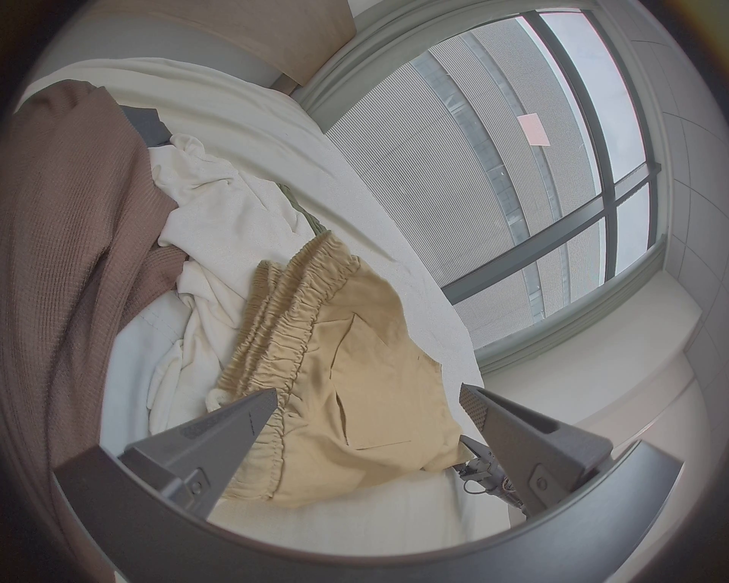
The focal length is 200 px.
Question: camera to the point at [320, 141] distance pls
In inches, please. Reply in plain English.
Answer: Relative to the camera, the point at [320, 141] sits at a depth of 25.7 inches.

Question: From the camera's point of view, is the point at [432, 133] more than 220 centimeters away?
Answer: no

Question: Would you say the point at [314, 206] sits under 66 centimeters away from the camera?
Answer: yes

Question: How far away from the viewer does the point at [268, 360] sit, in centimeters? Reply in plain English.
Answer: The point at [268, 360] is at a depth of 10.0 centimeters.

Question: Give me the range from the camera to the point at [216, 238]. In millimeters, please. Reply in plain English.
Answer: The point at [216, 238] appears at a camera distance of 120 millimeters.

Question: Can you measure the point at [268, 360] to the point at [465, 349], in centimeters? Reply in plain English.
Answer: The segment joining the point at [268, 360] and the point at [465, 349] has a length of 114.0 centimeters.

